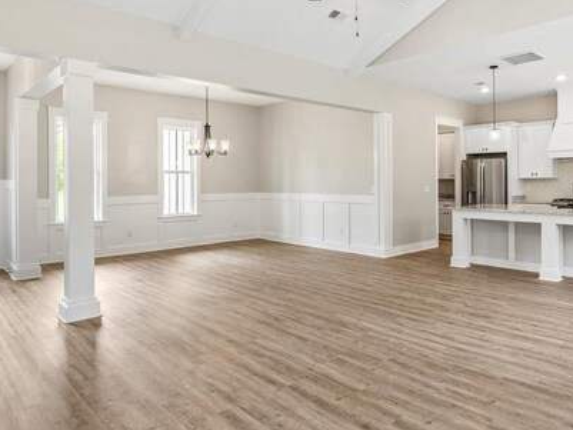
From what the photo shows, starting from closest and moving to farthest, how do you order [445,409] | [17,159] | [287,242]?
[445,409] → [17,159] → [287,242]

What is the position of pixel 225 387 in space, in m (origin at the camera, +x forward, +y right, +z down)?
(2.92, -0.36, 1.08)

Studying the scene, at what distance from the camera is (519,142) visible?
7.73m

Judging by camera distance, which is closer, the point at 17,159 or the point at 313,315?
the point at 313,315

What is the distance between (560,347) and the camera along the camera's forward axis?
10.2 ft

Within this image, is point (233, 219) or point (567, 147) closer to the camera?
point (567, 147)

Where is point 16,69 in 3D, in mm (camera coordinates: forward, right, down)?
(6760, -3783, -2101)

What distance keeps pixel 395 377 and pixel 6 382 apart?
2.57 m

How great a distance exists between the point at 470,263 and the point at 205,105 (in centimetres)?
625

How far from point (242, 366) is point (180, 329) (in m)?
1.09

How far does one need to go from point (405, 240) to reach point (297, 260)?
1.92 meters

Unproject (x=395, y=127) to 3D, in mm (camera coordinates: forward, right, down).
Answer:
(7186, 1863, -1489)

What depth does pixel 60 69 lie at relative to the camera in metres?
4.47

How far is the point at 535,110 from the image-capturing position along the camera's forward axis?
7.73m

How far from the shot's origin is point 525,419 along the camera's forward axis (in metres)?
2.25

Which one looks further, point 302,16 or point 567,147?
point 567,147

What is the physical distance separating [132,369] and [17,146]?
4.59 m

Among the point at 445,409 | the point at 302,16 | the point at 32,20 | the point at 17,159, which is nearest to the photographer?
the point at 445,409

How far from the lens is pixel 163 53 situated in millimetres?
4750

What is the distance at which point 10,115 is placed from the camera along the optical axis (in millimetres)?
7091

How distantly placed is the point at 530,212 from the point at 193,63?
176 inches

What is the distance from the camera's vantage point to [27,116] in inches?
261

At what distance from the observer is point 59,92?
780 centimetres
